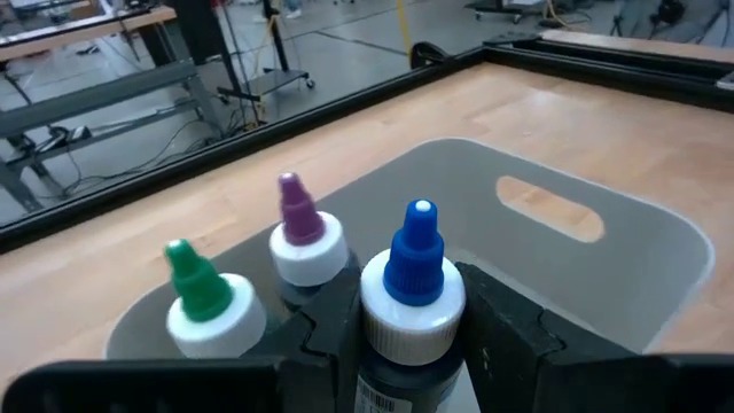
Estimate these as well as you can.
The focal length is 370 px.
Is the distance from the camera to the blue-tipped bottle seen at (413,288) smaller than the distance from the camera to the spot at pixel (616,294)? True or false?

true

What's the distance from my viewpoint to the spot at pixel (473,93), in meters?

roughly 0.468 m

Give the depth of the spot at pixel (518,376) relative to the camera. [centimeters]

roughly 6.7 cm

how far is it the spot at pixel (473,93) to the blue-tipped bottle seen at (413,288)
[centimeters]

roughly 43.7 cm

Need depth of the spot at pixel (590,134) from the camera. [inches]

roughly 13.8 in

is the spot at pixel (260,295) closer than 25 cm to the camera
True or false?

true

